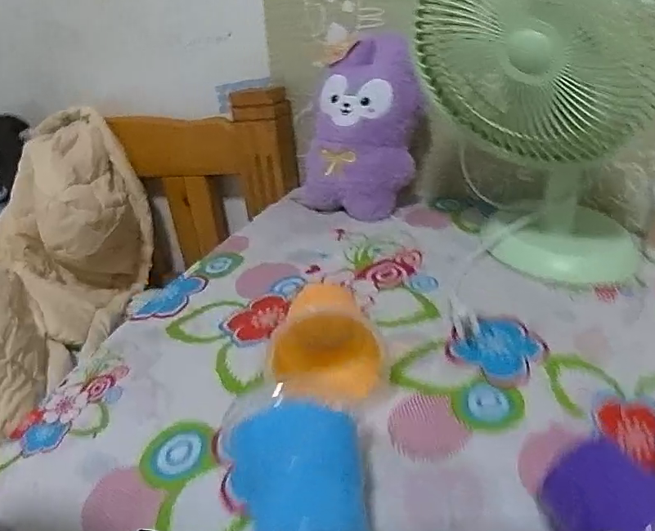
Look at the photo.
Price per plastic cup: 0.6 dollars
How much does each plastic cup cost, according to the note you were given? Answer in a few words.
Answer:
0.6 dollars each
The blue cup at (x=303, y=489) and the orange cup at (x=328, y=345): which one is nearer to the camera?
Answer:
The blue cup.
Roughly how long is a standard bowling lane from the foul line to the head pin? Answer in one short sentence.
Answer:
It is about 18.3 metres (60 feet) long.
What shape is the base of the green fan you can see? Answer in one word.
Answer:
Round
Determine the distance from the surface at (x=74, y=143) to the surface at (x=154, y=58).
Answer:
Approx. 0.177 m.
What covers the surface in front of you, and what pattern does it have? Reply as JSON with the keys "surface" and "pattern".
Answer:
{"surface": "tablecloth", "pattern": "floral"}
How far is the blue cup at (x=303, y=489) away from the surface at (x=341, y=313)?
Answer:
Approx. 0.116 m.
Can you estimate how far the orange cup at (x=328, y=345) is from the surface at (x=115, y=23)?
Answer:
Approx. 0.700 m.
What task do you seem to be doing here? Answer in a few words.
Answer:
Handling or stacking colourful cups
